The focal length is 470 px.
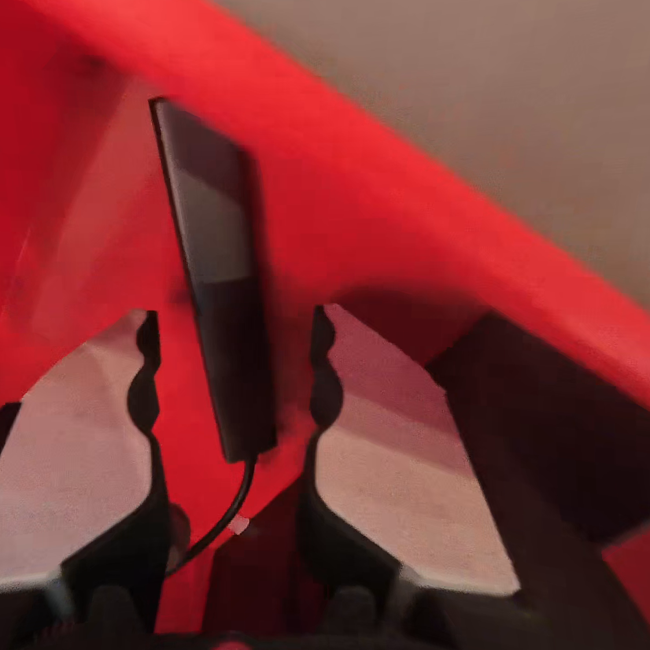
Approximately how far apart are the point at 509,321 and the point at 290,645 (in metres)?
0.111

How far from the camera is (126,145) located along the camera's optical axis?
0.396 feet

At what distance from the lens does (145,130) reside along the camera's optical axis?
11.9cm

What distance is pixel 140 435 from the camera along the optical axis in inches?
3.04

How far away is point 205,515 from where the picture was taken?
20.5 centimetres

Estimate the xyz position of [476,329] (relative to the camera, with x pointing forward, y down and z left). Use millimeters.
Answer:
(152, 2, -43)

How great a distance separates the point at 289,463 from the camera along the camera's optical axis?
18.9 centimetres

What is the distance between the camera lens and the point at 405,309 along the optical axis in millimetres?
153

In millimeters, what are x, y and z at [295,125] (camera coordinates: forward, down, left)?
(42, -17, 3)

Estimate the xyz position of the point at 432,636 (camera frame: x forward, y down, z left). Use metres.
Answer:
(0.061, 0.040, -0.013)

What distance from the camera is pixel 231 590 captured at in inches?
7.29

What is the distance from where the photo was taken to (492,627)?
60mm

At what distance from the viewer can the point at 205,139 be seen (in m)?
0.112
